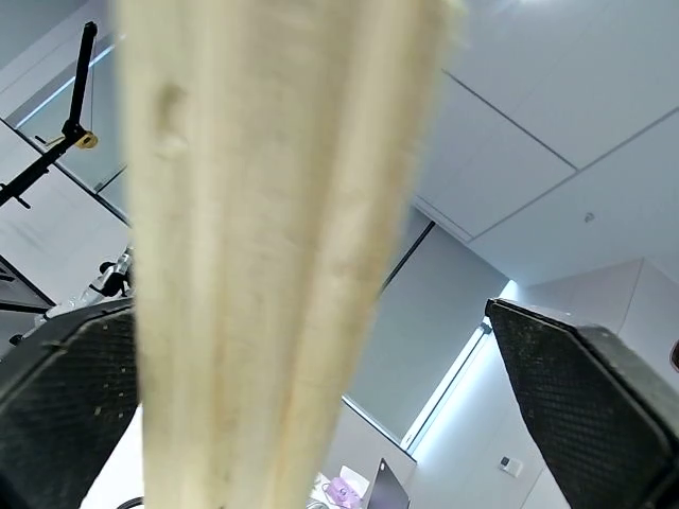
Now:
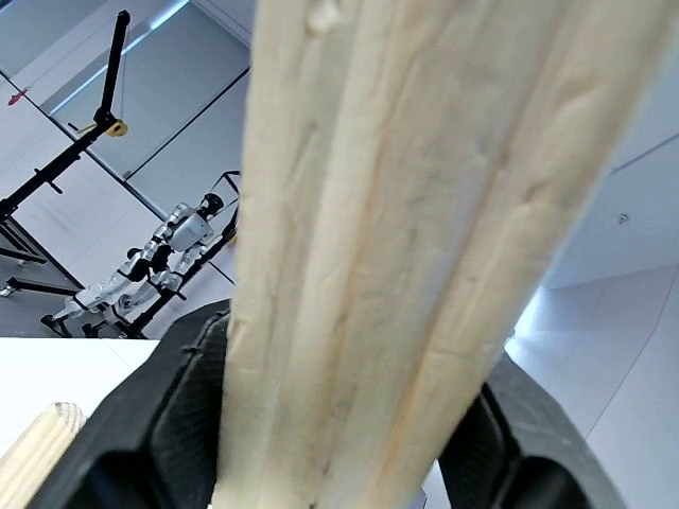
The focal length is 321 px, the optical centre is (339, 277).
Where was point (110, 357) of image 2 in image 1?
hidden
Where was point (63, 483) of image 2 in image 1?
out of view
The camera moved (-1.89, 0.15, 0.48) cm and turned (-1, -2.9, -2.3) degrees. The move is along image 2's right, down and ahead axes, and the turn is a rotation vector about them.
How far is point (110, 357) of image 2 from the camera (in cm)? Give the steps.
In image 1: hidden, so can't triangulate
Depth ≈ 74.1 cm
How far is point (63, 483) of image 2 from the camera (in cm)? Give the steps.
In image 1: out of view, so can't triangulate
Depth ≈ 4.3 cm
